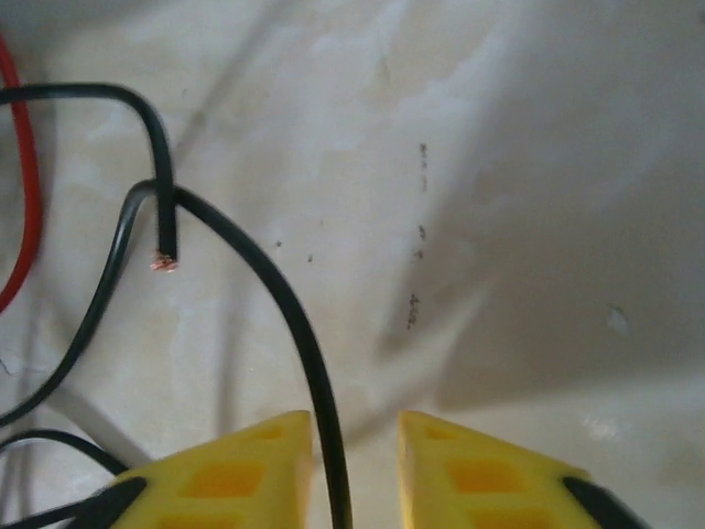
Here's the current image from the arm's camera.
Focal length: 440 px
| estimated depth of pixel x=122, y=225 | 11cm. |
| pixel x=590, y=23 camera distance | 8cm. |
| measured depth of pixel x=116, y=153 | 10cm. |
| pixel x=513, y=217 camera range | 9cm. |
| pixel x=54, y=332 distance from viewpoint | 12cm. |
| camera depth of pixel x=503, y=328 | 9cm. |
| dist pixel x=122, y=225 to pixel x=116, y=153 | 2cm. |
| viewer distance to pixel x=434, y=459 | 7cm. |
